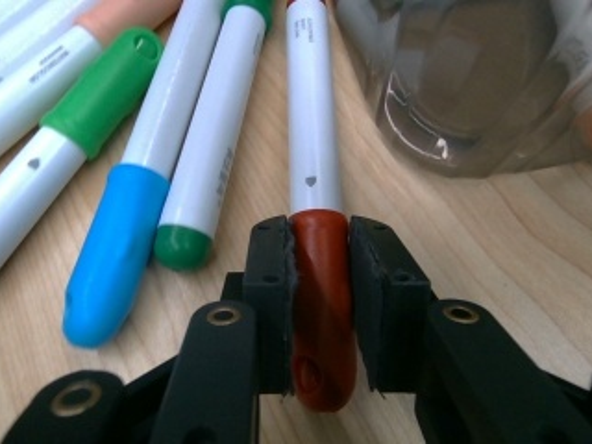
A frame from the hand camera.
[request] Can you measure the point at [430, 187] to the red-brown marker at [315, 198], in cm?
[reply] 4.8
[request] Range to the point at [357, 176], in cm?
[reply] 12.6
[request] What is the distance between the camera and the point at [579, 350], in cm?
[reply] 10.7
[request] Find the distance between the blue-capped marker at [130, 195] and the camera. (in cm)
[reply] 10.5
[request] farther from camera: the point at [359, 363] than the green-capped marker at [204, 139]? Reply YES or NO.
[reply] NO
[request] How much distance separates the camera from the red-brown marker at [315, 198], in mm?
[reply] 95
